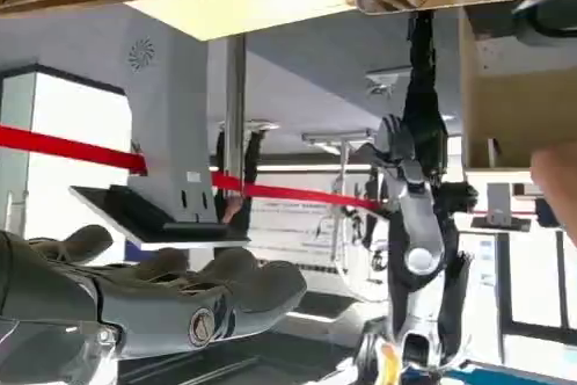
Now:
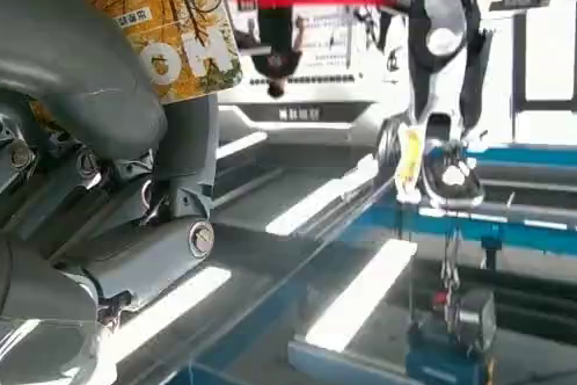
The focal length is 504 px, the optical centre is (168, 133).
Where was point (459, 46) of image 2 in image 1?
[437, 268]
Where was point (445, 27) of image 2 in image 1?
[423, 247]
